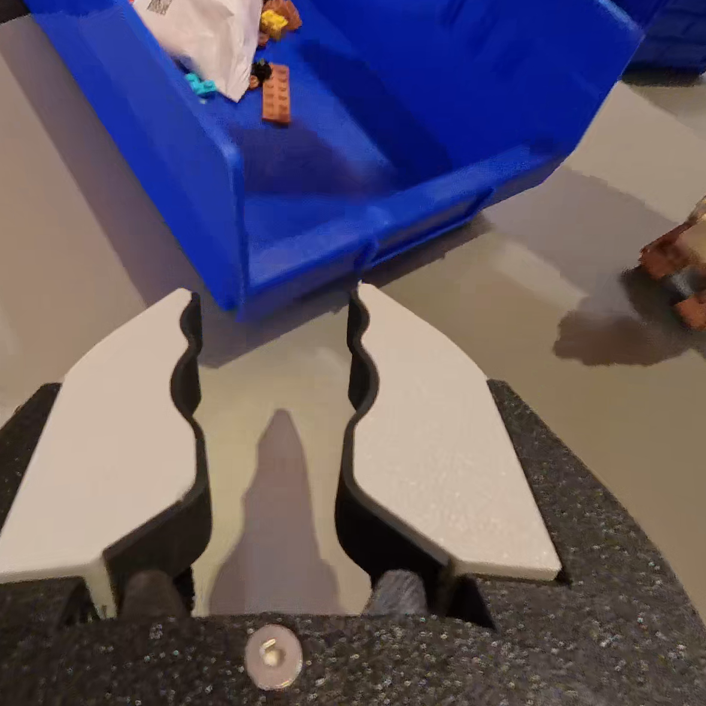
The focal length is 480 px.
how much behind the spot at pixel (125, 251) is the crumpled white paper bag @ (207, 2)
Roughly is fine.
0.04 metres.

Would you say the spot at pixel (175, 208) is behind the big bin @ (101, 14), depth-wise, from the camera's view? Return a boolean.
True

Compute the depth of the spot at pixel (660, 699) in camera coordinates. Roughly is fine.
0.06 metres.

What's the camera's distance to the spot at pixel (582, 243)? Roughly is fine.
0.32 metres.

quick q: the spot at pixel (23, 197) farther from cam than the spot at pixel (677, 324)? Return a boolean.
False

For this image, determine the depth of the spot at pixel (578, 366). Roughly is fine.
0.28 metres.

